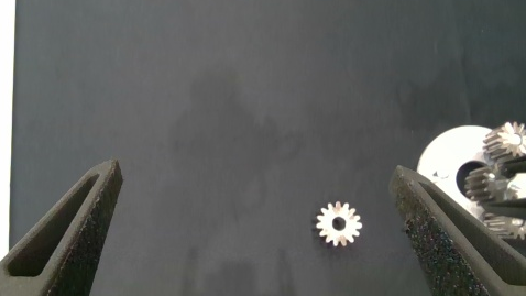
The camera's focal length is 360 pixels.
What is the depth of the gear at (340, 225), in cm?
42.0
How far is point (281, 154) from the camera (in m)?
0.45
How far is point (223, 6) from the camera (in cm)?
49.0
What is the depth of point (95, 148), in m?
0.46
